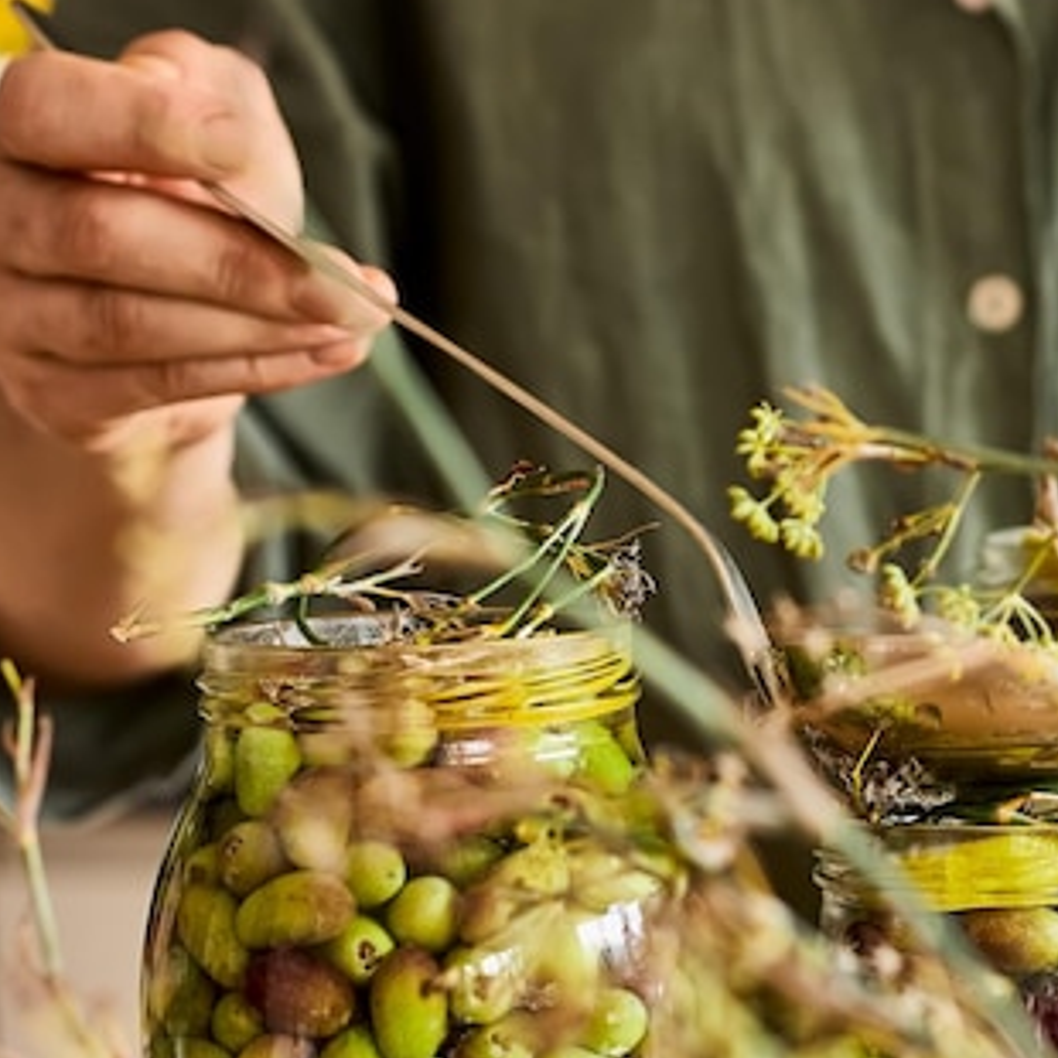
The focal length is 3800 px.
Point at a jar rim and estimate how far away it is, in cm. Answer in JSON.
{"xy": [411, 674], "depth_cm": 76.7}
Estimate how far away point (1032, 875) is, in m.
0.78
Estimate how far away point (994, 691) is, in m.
0.79
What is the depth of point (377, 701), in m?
0.77
